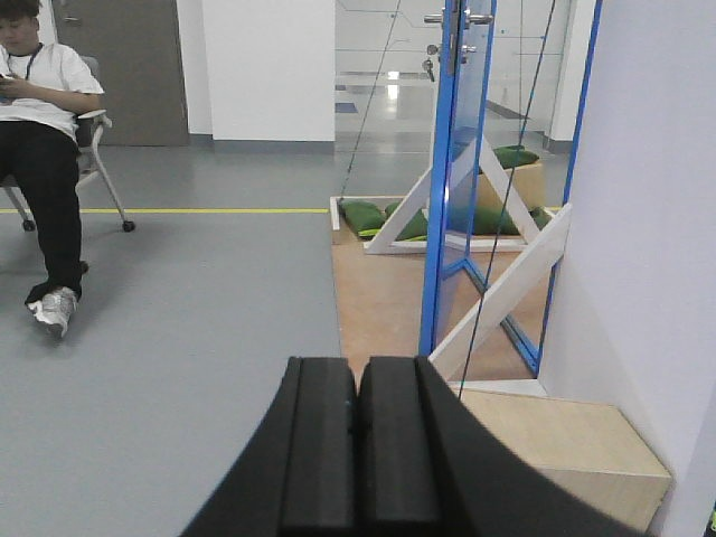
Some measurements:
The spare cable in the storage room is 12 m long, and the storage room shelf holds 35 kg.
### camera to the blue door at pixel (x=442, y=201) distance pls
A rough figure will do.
Approx. 5 ft

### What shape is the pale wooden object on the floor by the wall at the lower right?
It is a rectangular box shape with a flat top.

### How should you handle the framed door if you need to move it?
Use the handle and swing it slowly.

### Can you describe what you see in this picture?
Dark gripper fingers point into a room with a grey floor, where a blue-framed door stands with white braces near green bags on the right, and a person in a white T-shirt sits on a chair at the left.

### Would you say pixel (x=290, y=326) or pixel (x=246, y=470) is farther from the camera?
Pixel (x=290, y=326)

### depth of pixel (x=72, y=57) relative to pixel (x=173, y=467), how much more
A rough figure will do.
Approx. 4 ft

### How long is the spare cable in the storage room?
The spare cable is 12 m long.

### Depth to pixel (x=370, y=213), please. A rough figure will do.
Approx. 10 ft

